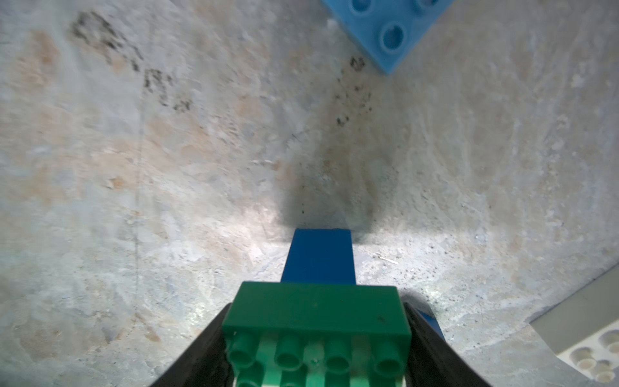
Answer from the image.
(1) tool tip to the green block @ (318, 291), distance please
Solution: 25mm.
